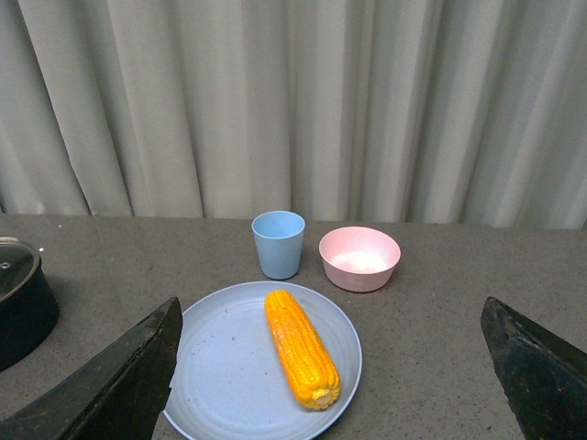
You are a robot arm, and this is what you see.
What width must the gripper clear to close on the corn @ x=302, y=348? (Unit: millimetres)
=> Just about 50mm.
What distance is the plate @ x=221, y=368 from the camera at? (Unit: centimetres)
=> Approximately 41.1cm.
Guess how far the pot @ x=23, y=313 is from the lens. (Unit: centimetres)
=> It's 42.8cm away.
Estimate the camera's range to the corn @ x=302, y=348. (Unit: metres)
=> Around 0.380m.
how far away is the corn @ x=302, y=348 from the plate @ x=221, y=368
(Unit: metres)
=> Around 0.101m.
